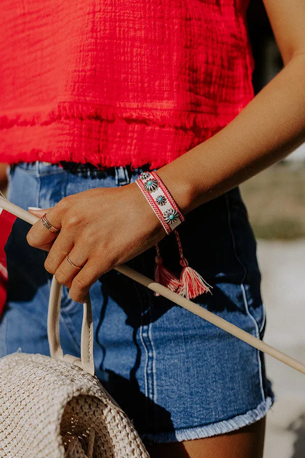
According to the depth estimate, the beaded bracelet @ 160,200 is 70.1 cm from the camera.
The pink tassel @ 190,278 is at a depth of 78.1 cm.
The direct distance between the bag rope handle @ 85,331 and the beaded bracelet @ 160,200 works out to 16.2 cm.
